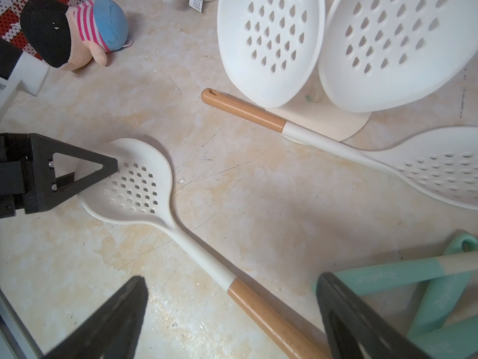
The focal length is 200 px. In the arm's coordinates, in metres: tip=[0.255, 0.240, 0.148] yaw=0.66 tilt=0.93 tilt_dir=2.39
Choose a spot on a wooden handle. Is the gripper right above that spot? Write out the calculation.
Wooden handle: at (266, 317)
Where the gripper would land: (256, 286)
Gap right in the image ~ 0.010 m
Gap up in the image ~ -0.024 m
Image right, in the arm's axes = (cos(yaw), sin(yaw)) = (cos(0.66), sin(0.66)) = (0.790, 0.613)
Image up, in the arm's axes = (-sin(yaw), cos(yaw)) = (-0.613, 0.790)
Move = gap right * image right + gap up * image up = 0.010 * (0.790, 0.613) + (-0.024) * (-0.613, 0.790) = (0.023, -0.013) m
New position = tip + move = (0.255, 0.240) + (0.023, -0.013) = (0.278, 0.227) m
Distance to move = sqrt(0.023**2 + (-0.013)**2) = 0.026 m
Lined up (within 0.02 m)? 0.026 >= 0.02, so no
